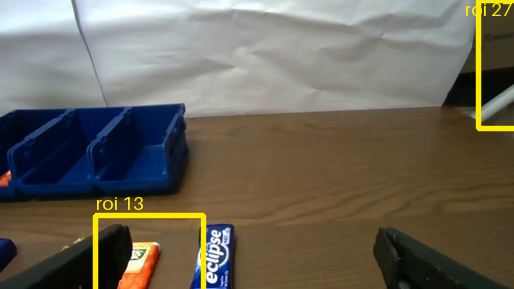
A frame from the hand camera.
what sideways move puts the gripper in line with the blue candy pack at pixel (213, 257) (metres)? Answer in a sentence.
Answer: It comes to 0.044 m left.
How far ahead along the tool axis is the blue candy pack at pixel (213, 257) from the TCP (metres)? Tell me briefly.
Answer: About 0.104 m along the axis.
